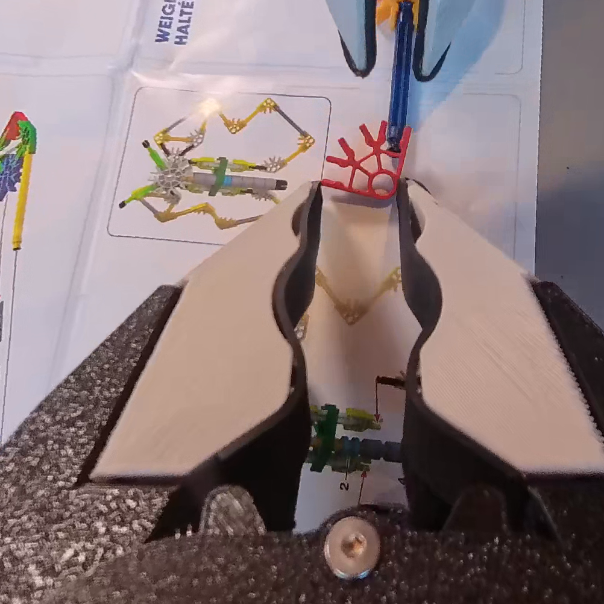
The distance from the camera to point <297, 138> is 160 mm.
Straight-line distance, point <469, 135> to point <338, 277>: 63 mm.
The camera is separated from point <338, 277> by 152 mm.
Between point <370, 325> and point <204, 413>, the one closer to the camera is point <204, 413>.
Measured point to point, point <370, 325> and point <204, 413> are 82 mm apart.
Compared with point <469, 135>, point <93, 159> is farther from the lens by 30 mm.
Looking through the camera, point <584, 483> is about 62 mm away.
